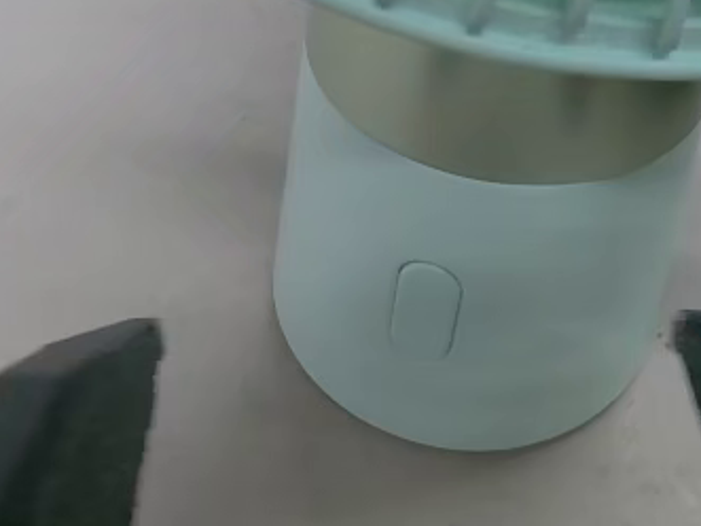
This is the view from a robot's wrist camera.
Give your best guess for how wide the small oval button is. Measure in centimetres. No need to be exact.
1 cm.
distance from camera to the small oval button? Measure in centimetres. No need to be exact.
13 cm.
